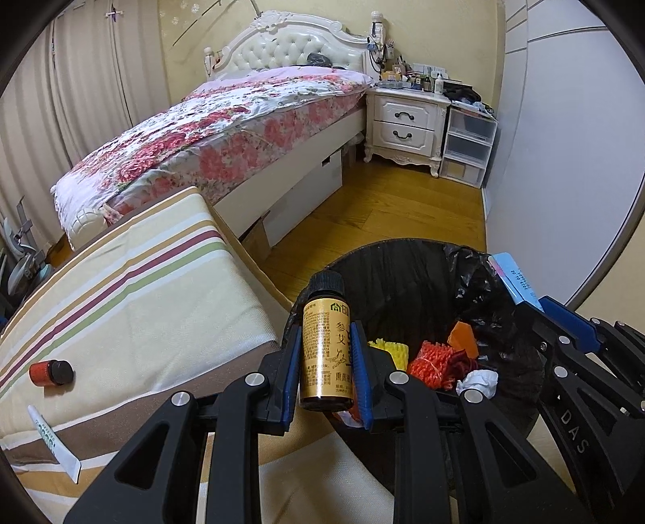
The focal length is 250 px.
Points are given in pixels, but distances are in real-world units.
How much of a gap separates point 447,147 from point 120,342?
1769mm

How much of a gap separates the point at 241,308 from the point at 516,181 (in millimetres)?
1073

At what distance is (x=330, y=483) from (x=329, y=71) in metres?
1.73

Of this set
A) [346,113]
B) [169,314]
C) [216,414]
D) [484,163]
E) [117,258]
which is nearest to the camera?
[216,414]

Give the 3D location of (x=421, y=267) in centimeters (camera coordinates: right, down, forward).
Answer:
(11.5, -0.4, 28.2)

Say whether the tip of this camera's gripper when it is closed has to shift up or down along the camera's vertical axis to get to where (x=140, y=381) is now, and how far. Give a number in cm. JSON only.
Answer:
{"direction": "down", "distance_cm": 3.7}

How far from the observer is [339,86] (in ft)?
3.35

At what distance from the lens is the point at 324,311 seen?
4.46 inches

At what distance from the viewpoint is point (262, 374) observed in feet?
0.26

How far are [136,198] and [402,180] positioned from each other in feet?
4.80

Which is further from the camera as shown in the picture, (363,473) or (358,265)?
(358,265)

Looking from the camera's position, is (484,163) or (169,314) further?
(484,163)

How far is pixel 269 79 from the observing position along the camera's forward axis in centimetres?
129.4

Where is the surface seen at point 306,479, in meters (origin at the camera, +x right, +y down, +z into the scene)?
(-0.009, 0.096, 0.084)

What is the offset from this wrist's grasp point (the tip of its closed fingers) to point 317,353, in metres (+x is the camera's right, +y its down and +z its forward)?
(-0.003, 0.000, -0.029)

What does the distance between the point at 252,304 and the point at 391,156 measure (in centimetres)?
167.0

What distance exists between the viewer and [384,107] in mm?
1287

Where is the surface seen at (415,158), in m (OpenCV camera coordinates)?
(0.602, -0.754, 1.467)

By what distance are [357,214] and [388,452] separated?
3.822 ft

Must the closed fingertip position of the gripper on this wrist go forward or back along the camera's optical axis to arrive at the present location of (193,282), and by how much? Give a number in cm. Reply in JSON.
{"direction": "forward", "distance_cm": 3.5}

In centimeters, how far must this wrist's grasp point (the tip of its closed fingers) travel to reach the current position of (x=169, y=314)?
11.1

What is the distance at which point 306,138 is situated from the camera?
95.1 centimetres

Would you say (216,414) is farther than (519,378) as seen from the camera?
No

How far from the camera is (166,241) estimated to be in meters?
0.20

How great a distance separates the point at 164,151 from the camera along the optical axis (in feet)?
1.53

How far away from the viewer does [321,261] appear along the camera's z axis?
1038mm

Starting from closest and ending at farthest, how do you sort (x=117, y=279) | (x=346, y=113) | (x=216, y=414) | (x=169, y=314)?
(x=216, y=414), (x=169, y=314), (x=117, y=279), (x=346, y=113)
